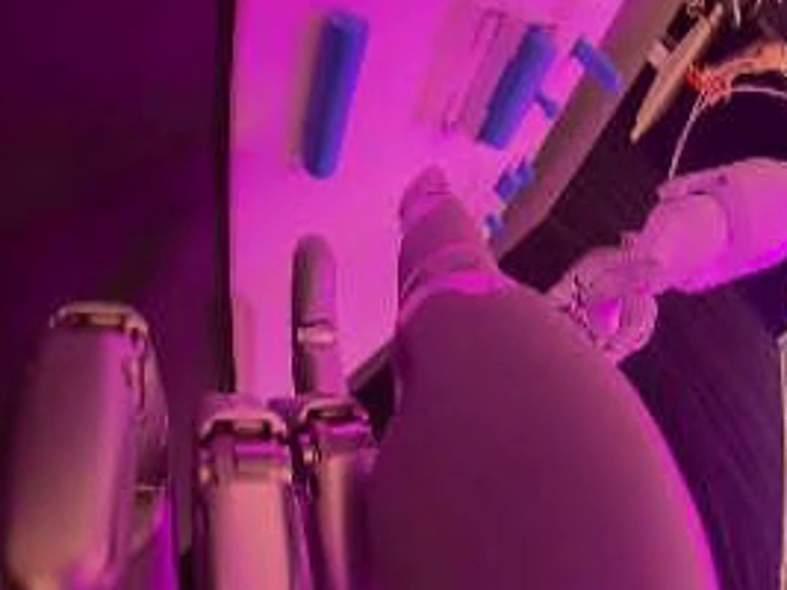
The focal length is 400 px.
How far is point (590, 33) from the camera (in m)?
0.278
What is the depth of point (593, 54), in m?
0.251
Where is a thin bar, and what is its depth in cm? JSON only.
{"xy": [334, 92], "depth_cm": 12.0}
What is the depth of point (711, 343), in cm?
154.9
